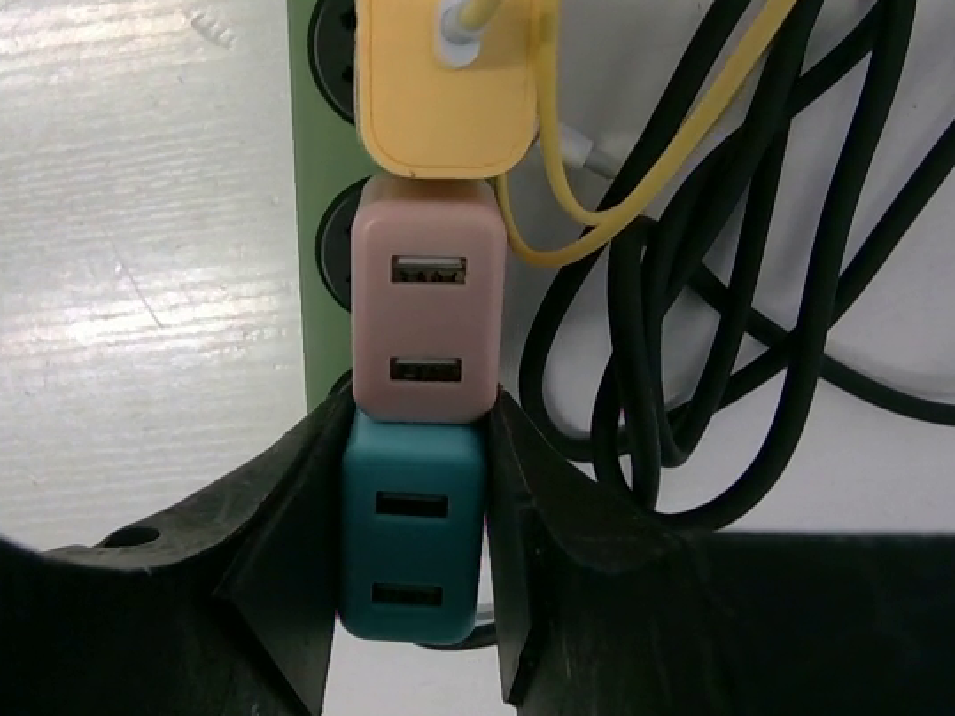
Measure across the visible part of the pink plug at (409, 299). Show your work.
Actual span: about 2.5 cm
Endpoints: (351, 296), (501, 305)
Span in the image = sqrt((501 - 351)^2 + (305 - 296)^2) = 150 px
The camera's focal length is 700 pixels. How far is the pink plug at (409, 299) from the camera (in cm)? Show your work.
Depth = focal length * actual span / span in the image = 700 * 2.5 / 150 = 11.7 cm
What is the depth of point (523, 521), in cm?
8.1
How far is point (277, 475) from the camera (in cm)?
9.2
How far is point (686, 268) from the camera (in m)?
0.164
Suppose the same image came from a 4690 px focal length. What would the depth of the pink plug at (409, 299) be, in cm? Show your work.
Depth = focal length * actual span / span in the image = 4690 * 2.5 / 150 = 78.2 cm
